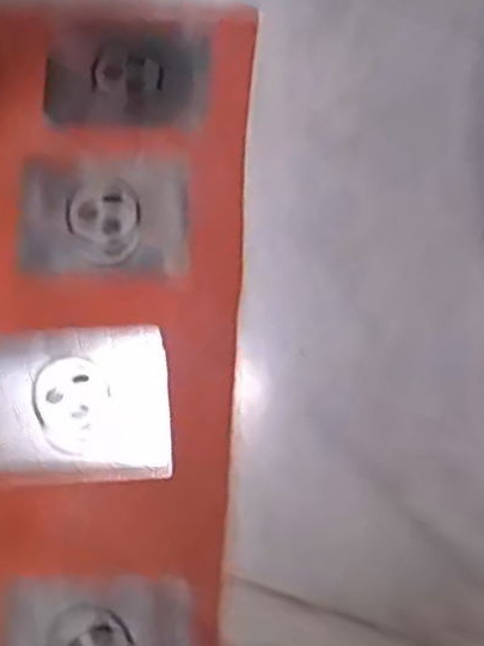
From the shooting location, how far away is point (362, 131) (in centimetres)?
41.1

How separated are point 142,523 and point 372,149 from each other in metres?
0.222

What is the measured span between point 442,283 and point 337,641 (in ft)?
0.586

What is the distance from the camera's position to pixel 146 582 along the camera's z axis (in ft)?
1.164

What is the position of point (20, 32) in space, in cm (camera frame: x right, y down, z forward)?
(-11.7, -15.4, 39.8)

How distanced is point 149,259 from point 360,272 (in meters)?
0.106

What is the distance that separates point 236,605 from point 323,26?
0.306 metres

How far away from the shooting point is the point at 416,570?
0.365 metres

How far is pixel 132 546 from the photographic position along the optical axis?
0.357 m

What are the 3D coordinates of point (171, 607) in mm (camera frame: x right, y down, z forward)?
(-33, 130, 354)

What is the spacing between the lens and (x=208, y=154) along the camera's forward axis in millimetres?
397

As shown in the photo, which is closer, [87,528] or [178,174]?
[87,528]

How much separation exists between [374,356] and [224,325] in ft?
0.246

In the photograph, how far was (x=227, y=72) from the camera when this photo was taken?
0.407 m

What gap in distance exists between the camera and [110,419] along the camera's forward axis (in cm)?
36.9

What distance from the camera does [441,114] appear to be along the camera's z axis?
41.2cm

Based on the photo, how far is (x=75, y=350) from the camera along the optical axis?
37.3 cm

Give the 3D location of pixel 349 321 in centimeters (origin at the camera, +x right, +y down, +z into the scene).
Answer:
(5.2, -0.1, 38.9)

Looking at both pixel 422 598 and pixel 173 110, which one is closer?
pixel 422 598

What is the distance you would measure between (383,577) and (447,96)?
24.6cm
